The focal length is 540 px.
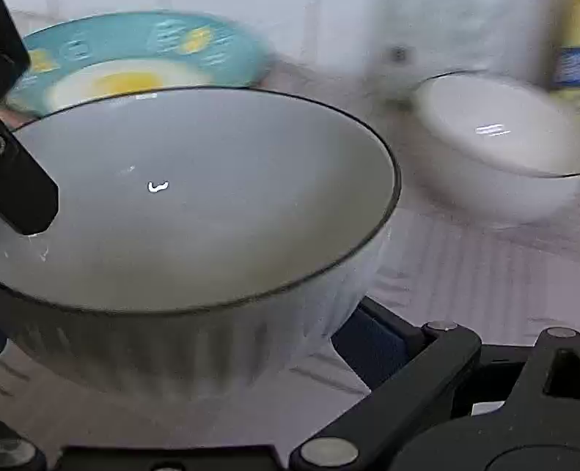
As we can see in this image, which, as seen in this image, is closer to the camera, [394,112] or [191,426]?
[191,426]

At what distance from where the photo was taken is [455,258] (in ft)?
0.987

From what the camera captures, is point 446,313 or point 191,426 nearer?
point 191,426

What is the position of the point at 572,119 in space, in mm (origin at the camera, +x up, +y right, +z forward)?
(69, 191, 324)

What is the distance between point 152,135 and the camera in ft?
0.564

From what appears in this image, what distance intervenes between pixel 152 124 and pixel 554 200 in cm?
24.2

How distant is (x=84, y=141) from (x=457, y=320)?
0.641 ft

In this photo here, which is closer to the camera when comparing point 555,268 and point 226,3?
point 555,268

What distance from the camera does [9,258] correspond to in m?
0.132

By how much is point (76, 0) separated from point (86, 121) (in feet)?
1.527

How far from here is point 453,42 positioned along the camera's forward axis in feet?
1.297

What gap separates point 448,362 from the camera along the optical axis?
0.086m

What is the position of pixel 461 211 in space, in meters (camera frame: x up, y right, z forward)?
(0.013, 0.109, 0.335)

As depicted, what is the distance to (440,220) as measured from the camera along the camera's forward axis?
32.5 centimetres

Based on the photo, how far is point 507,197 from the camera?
30.1cm

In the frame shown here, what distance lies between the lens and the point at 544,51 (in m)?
0.424

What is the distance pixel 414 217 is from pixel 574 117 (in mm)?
132

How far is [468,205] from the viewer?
1.079 ft

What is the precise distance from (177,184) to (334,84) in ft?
1.035

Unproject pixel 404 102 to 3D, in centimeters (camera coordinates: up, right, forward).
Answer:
(10.7, 9.8, 44.4)

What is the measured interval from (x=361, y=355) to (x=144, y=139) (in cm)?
10.0

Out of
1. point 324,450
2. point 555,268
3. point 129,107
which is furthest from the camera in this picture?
point 555,268

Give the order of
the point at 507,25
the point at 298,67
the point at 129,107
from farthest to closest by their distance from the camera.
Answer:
the point at 298,67 > the point at 507,25 > the point at 129,107
